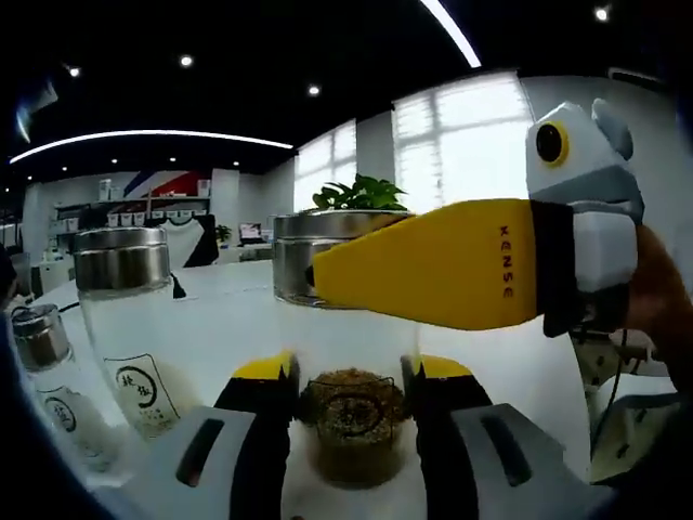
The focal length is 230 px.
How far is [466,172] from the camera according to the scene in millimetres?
2015

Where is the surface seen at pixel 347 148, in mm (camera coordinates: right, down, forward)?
(-96, -1644, 3179)

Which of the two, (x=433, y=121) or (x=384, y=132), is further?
(x=384, y=132)

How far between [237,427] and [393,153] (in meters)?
2.894

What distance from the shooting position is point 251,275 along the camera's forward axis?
65.8 centimetres

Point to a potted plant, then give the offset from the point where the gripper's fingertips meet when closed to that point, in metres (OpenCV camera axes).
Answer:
(363, 196), offset (0.041, -0.289, 0.747)

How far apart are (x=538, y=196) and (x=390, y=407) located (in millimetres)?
141

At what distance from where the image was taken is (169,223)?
88.9cm

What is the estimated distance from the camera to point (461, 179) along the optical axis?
2058 mm

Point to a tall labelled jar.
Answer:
(132,325)

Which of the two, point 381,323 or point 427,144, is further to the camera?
point 427,144

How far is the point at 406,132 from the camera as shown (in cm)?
244.5

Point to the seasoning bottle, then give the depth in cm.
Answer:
[349, 417], 7.2 cm

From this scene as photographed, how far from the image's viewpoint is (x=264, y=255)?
3460 millimetres

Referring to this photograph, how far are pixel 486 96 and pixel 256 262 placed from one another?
2.633m

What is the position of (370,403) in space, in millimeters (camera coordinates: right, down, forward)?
(7, 55, 72)

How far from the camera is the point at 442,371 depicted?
0.282 feet

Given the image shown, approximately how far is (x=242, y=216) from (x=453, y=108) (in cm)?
469.2

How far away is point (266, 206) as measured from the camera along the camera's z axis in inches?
200.28

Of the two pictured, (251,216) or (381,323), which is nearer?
(381,323)
